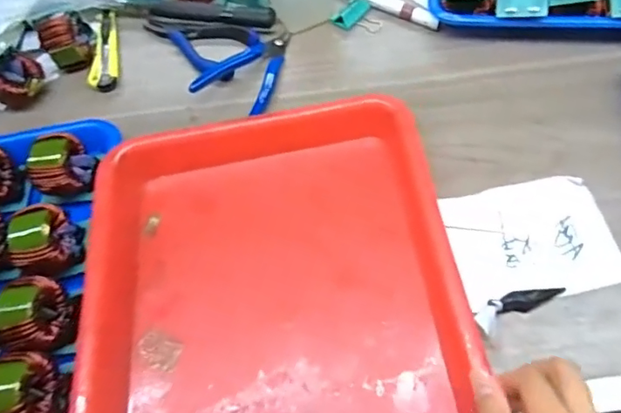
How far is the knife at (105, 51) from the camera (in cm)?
53.7
